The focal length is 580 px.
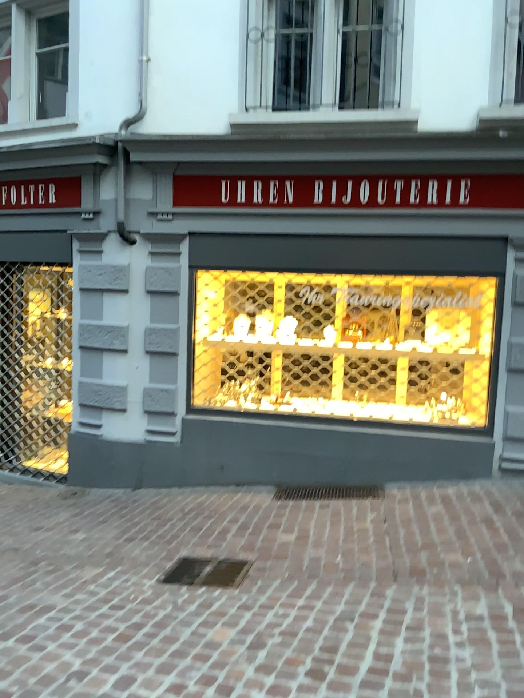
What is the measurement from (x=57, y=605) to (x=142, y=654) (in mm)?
815

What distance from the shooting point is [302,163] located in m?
4.68

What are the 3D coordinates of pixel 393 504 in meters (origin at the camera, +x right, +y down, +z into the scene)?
(0.95, 1.18, 4.20)

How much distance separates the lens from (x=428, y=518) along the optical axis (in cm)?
397

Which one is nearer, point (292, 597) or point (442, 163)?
point (292, 597)

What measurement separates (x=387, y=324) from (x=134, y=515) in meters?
2.54

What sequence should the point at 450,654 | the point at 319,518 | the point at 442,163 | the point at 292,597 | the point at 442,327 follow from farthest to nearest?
1. the point at 442,327
2. the point at 442,163
3. the point at 319,518
4. the point at 292,597
5. the point at 450,654

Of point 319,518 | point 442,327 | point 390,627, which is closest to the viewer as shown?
point 390,627

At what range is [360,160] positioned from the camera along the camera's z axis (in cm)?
458

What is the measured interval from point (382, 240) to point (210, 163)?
1563mm

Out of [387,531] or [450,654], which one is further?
[387,531]

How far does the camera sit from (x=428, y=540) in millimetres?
3672

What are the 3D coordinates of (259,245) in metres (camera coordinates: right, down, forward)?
(-0.01, -0.82, 4.97)

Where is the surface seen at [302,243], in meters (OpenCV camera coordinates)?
(0.36, -0.83, 4.91)

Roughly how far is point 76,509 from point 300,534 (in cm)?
186

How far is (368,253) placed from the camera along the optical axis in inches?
190

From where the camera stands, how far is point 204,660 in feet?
8.02

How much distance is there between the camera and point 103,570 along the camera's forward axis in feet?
11.6

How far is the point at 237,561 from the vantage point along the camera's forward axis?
11.7 ft

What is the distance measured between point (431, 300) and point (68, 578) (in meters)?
3.37

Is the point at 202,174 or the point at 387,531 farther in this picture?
the point at 202,174

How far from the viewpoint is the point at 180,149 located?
4.85 m

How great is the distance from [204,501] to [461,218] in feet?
10.1
